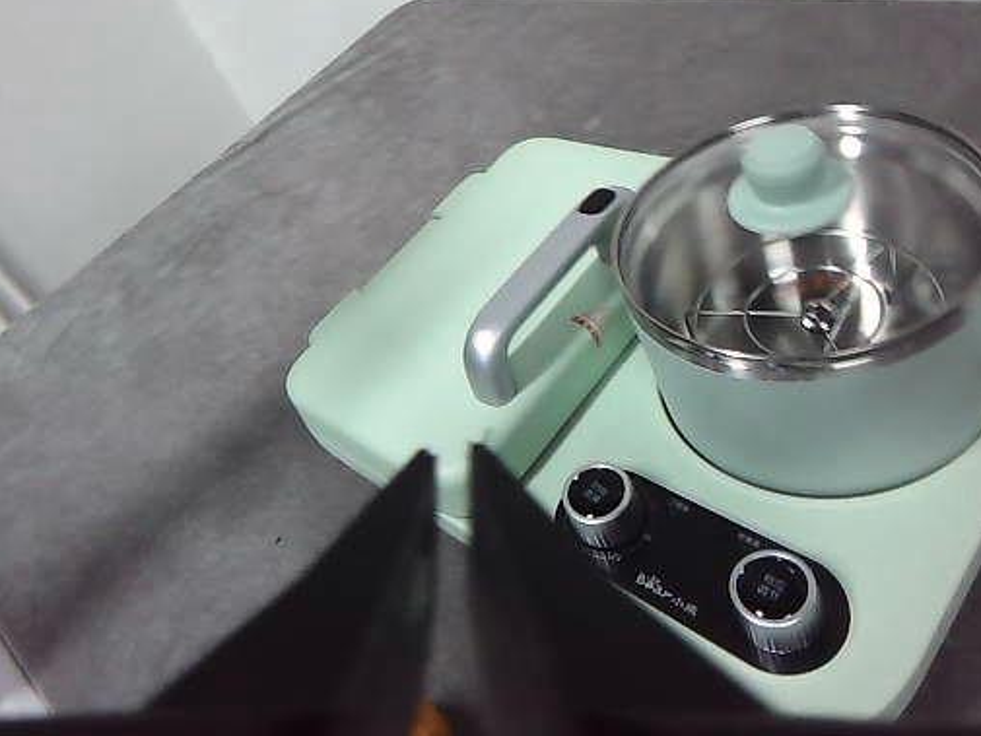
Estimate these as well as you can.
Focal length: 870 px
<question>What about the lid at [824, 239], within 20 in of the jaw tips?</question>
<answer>yes</answer>
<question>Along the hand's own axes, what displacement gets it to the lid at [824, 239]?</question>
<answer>right: 6.0 in / down: 1.9 in / forward: 9.3 in</answer>
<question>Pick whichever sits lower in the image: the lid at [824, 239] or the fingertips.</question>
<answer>the fingertips</answer>
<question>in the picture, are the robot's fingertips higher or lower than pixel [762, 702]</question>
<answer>higher</answer>
